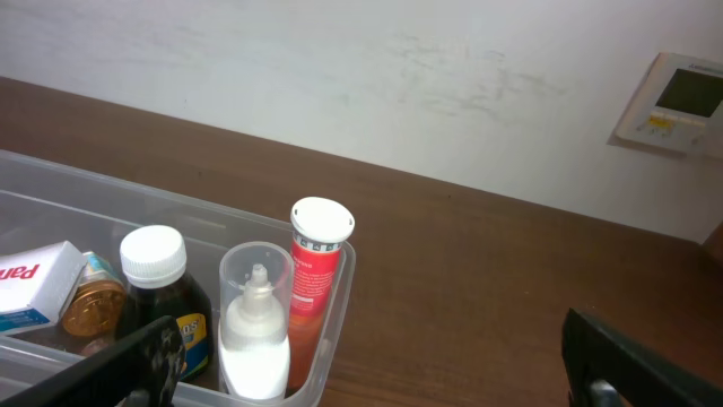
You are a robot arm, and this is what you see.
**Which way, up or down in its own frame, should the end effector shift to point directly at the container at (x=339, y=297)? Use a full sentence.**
To aim directly at the container at (x=339, y=297), the end effector must shift, in its own frame, down.

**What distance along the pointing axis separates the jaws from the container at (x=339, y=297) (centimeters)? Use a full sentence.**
The fingertips would come level with the container at (x=339, y=297) after a forward move of 9.3 centimeters.

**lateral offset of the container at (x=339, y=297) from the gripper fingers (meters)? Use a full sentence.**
Taken left-right from the claw, the container at (x=339, y=297) is located 0.011 meters left.

